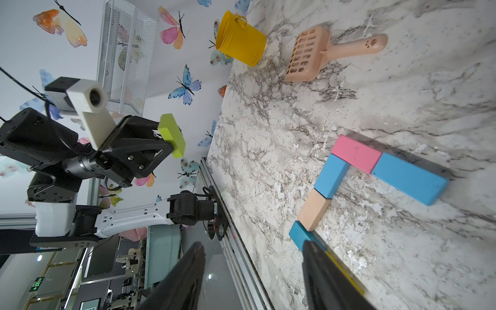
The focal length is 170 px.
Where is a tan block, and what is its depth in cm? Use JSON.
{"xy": [316, 204], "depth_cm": 27.0}
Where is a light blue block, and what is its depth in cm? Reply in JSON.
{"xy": [298, 234], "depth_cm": 28.9}
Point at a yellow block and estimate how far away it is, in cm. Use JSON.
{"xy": [169, 130], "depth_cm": 22.7}
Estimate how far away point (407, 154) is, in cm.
19.7
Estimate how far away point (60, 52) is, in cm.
51.5
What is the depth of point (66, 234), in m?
0.412
